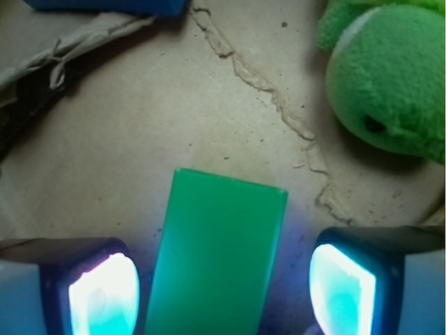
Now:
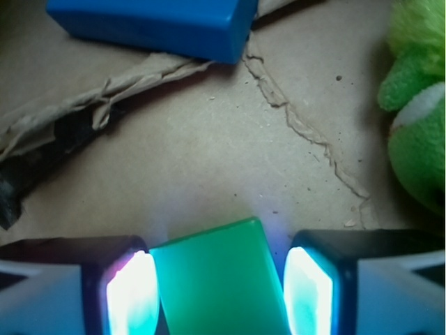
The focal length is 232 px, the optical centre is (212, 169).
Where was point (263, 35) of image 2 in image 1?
out of view
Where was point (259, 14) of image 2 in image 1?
out of view
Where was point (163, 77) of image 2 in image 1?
moved
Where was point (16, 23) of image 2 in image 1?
out of view
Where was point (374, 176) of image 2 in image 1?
moved
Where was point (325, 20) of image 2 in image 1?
out of view
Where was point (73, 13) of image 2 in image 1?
out of view
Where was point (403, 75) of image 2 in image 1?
on the gripper
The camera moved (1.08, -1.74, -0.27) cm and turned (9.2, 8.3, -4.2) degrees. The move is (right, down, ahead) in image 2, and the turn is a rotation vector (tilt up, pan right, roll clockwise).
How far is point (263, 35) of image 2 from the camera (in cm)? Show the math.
Match in image 1: out of view, so can't triangulate
Estimated depth ~ 7.5 cm
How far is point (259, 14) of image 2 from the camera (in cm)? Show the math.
Match in image 1: out of view, so can't triangulate
Estimated depth ~ 6.9 cm
